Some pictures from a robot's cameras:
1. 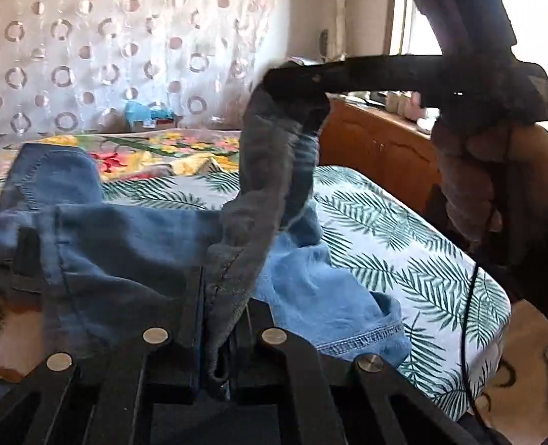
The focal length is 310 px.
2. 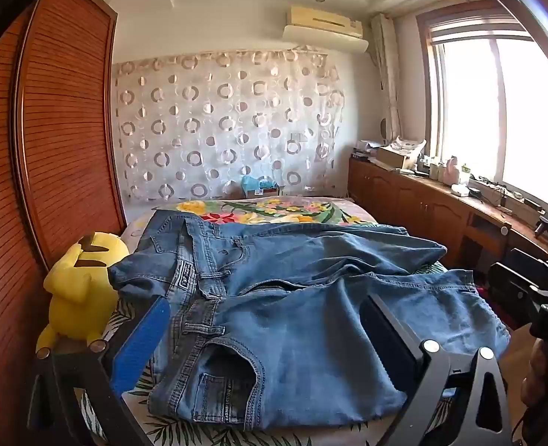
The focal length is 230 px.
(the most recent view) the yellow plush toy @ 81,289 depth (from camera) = 0.4 metres
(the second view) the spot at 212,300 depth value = 0.3 metres
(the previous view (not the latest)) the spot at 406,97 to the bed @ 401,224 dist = 1.5 metres
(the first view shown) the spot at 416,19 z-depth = 1.7 metres
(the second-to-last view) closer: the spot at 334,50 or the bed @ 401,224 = the bed @ 401,224
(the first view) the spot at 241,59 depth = 2.1 metres
